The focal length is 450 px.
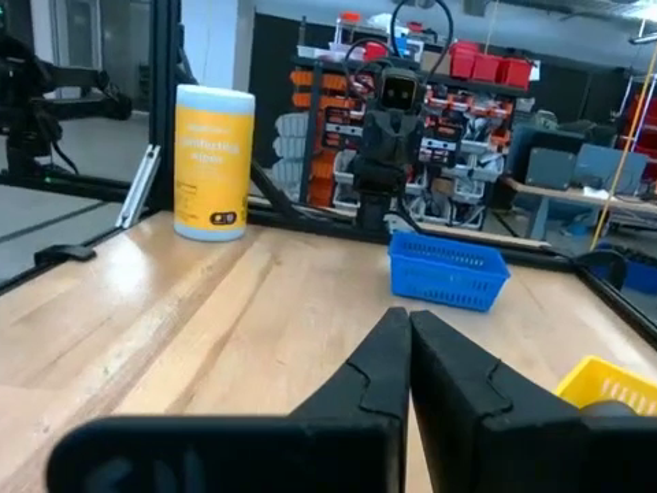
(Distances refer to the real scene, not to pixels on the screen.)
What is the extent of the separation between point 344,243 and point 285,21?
10.389 ft

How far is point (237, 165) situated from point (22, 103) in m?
0.380

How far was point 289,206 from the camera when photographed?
749 millimetres

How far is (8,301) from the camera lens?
444mm

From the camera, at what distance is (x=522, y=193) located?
193.0 centimetres

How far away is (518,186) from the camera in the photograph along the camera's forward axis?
6.302ft

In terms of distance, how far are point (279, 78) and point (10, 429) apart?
347.2 cm

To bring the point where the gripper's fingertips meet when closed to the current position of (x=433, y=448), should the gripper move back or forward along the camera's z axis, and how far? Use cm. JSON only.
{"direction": "back", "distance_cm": 2.6}

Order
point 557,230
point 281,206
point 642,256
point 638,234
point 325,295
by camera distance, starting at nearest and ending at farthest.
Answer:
point 325,295
point 281,206
point 557,230
point 642,256
point 638,234

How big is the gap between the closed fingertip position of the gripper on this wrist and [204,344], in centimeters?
34.1

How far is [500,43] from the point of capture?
3778mm

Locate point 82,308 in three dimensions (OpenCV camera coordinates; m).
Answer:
(-0.235, 0.060, 0.448)

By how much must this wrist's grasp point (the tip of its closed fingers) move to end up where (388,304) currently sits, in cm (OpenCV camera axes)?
(5.3, 5.0, 42.5)

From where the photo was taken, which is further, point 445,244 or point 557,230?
point 557,230

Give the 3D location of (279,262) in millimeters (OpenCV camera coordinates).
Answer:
(-64, 21, 616)

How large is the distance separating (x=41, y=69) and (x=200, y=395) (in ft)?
2.110

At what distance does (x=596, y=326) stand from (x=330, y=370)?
1.203 feet

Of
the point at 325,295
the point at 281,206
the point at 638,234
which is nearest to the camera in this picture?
the point at 325,295

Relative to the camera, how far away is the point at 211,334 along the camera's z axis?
0.432 meters

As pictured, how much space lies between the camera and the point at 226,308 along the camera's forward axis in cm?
48.1

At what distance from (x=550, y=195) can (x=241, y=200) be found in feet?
5.411

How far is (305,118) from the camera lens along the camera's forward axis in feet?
8.128

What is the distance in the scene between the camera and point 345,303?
52.3cm

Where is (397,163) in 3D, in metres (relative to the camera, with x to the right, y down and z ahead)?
(0.108, -0.128, 0.696)

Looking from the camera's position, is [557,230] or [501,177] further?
[557,230]

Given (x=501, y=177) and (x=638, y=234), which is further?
(x=638, y=234)

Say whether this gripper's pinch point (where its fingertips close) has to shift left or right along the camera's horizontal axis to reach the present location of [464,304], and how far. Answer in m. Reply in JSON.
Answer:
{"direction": "right", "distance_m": 0.147}
